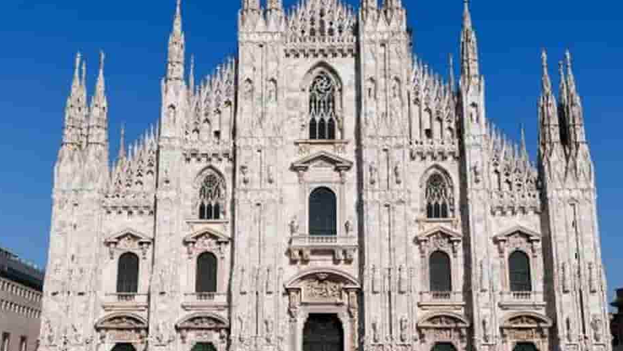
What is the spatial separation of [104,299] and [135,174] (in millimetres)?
6504

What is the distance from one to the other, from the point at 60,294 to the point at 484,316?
20254 millimetres

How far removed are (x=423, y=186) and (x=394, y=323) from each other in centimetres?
726

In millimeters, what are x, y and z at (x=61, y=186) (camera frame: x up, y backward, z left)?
(-537, -41974, 12462)

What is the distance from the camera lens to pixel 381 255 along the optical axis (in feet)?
135

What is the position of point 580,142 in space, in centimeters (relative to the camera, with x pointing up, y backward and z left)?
(165, -4216, -1344)

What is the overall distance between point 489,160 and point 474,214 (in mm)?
3157

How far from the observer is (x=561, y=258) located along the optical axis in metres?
40.5

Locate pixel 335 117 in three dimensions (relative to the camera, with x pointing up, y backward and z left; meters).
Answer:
(3.05, -44.29, -1.28)

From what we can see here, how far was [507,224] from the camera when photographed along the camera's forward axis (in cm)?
4198

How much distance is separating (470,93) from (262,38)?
11186mm

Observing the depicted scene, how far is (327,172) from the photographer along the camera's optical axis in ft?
142

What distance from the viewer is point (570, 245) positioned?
40.7 metres

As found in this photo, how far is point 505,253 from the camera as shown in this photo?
1634 inches

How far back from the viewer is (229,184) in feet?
141

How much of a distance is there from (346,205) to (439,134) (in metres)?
6.09

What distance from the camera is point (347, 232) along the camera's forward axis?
42029mm

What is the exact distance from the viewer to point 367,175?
4204cm
